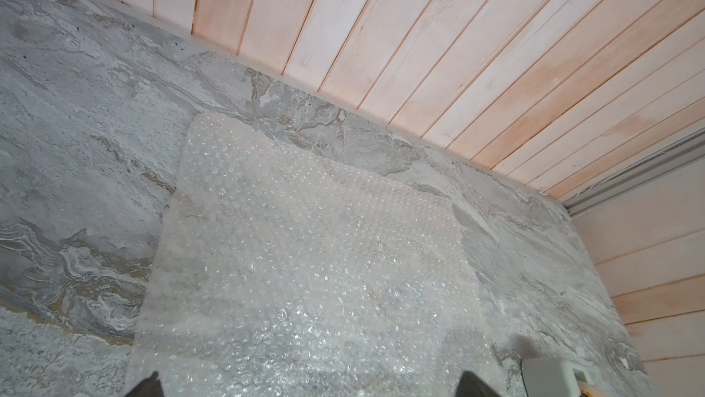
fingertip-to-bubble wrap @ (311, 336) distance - 183mm
